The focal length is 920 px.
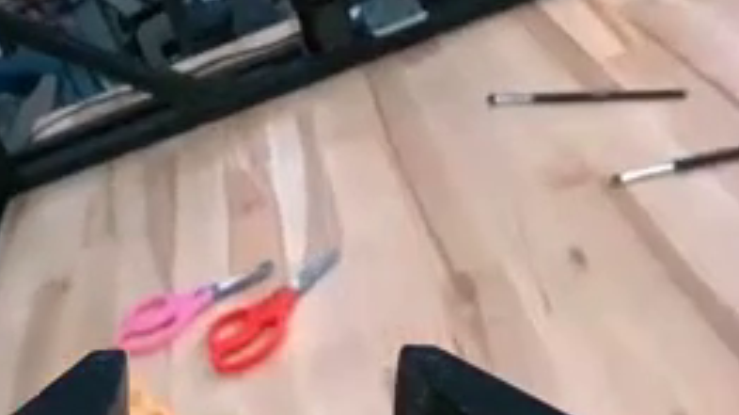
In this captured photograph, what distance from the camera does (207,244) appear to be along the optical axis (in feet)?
2.291

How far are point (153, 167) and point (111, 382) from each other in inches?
30.22

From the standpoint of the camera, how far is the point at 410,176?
69.5 cm

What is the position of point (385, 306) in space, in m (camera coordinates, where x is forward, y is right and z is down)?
(0.579, 0.007, 0.061)

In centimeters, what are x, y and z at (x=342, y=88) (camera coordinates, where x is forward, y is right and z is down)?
(85.0, -2.7, -10.7)

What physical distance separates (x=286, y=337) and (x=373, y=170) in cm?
18.2

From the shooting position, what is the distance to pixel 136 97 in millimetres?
956

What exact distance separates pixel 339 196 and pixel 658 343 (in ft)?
0.906

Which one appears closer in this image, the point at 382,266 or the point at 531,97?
the point at 382,266

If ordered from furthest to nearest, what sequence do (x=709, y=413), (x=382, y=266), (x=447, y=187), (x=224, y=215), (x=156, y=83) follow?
(x=156, y=83), (x=224, y=215), (x=447, y=187), (x=382, y=266), (x=709, y=413)

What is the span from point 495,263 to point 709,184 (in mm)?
131

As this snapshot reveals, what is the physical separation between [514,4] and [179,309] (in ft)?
1.442

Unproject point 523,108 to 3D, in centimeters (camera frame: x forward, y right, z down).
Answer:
(72.5, 11.0, -7.3)

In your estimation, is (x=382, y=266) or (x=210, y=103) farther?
(x=210, y=103)

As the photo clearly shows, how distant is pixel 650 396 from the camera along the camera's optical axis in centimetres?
46.7

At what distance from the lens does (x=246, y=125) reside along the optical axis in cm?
85.0

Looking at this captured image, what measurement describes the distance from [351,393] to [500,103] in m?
0.306

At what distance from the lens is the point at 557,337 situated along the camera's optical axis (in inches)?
20.41

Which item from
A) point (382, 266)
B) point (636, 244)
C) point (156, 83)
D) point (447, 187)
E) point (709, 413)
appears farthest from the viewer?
point (156, 83)

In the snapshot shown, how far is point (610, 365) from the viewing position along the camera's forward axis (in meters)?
0.492

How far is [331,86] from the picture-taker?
0.862 metres

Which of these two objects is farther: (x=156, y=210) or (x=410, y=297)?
(x=156, y=210)

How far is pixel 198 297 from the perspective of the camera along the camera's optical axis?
63.9 cm
